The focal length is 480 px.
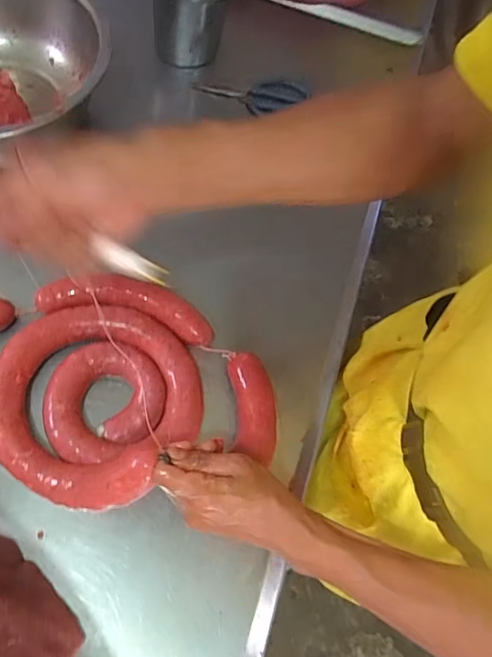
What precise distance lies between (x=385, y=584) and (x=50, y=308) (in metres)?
0.43

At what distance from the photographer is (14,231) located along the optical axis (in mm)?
313

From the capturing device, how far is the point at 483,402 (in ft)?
1.08

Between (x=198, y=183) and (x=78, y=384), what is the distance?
265mm

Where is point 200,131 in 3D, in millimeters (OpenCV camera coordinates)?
(-36, -140, 343)

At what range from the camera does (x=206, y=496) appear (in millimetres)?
388

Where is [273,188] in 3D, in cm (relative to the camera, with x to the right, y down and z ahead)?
(1.6, -10.7, 37.8)

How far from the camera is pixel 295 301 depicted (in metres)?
0.68

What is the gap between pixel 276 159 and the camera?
362mm

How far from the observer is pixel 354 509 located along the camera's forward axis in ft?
1.78

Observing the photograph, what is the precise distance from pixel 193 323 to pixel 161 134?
0.859ft

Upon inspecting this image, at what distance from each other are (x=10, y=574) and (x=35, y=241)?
317 mm

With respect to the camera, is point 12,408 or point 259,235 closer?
point 12,408

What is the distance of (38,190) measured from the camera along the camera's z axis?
30.4 centimetres

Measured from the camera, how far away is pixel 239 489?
15.49 inches

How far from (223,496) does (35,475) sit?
0.20 m

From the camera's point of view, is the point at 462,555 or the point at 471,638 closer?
the point at 471,638

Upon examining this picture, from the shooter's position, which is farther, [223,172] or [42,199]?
[223,172]

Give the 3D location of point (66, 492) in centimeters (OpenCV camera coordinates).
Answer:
(-17.9, 16.1, 44.6)

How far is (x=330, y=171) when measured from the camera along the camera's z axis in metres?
0.37

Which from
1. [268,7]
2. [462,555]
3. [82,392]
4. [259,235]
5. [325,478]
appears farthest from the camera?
[268,7]

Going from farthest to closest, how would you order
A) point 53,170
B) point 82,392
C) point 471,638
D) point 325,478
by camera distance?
1. point 325,478
2. point 82,392
3. point 471,638
4. point 53,170

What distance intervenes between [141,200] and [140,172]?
23 mm
